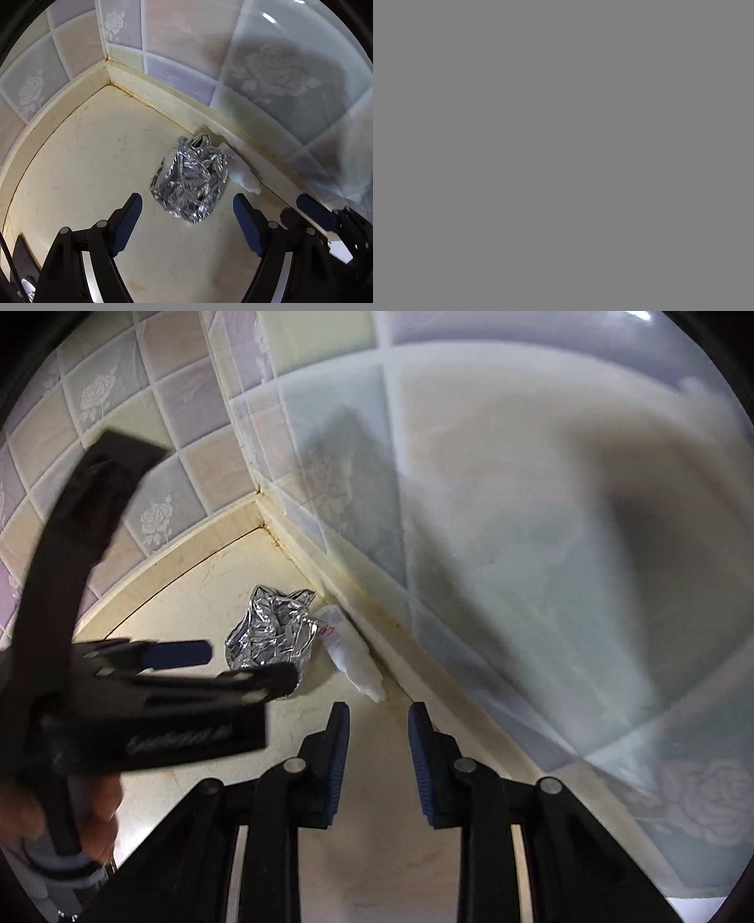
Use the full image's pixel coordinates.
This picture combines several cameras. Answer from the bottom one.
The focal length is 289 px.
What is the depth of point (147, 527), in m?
0.252
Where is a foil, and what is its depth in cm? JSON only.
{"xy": [268, 635], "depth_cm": 17.9}
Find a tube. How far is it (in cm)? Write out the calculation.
Position in the image: (351, 654)
Opposite edges: (320, 609), (382, 701)
Size in the image = √((382 - 320)² + (701 - 609)²) = 111 px
Physical size ≈ 7.3 cm
Depth = focal length · physical size / size in the image = 289 · 7.3 / 111 = 19.0 cm
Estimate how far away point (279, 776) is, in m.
0.069
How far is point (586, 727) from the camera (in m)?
0.069
